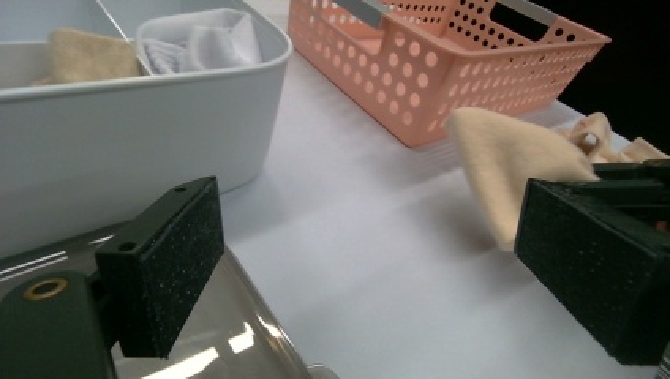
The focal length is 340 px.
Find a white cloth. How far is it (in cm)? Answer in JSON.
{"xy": [198, 41], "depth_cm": 17.3}
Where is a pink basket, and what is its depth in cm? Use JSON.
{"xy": [436, 60], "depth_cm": 22.4}
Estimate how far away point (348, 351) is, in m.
0.15
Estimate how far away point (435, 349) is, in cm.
15.7
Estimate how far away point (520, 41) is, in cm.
42.9
